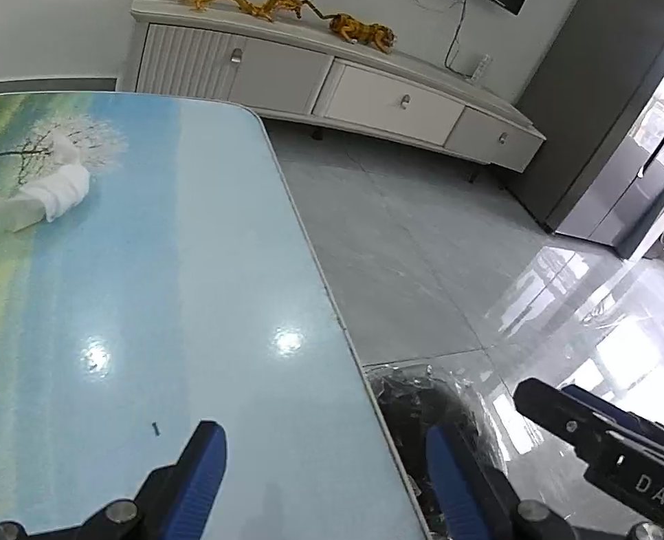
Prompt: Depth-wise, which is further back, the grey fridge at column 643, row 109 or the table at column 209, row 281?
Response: The grey fridge

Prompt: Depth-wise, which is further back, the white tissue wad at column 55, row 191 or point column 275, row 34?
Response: Point column 275, row 34

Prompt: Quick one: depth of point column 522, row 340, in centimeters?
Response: 117 centimeters

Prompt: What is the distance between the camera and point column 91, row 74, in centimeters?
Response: 121 centimeters

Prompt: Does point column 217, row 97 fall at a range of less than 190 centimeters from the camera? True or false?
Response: True

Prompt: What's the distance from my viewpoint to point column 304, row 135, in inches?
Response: 62 inches

